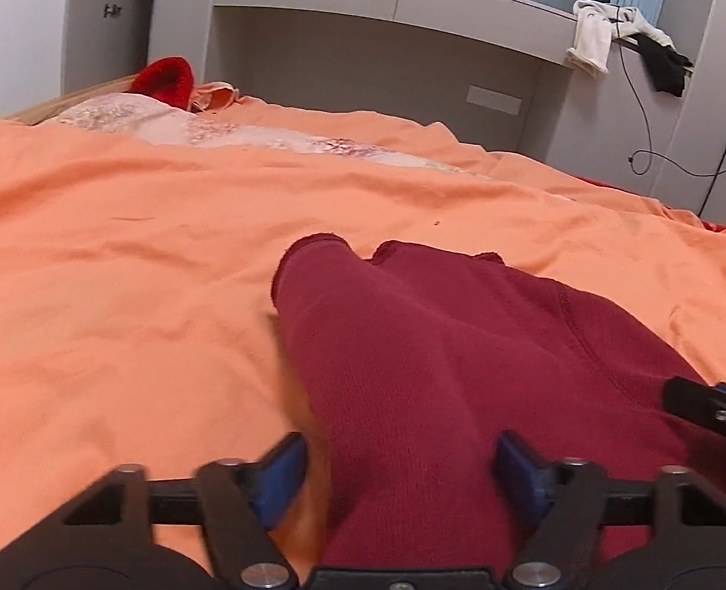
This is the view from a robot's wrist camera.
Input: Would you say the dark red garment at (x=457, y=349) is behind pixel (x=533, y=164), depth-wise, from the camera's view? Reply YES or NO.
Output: NO
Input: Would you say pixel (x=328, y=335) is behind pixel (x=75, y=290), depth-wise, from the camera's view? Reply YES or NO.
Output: NO
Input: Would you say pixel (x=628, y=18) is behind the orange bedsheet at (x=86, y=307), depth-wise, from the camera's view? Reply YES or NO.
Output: YES
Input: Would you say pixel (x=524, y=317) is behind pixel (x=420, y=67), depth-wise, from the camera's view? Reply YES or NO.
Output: NO
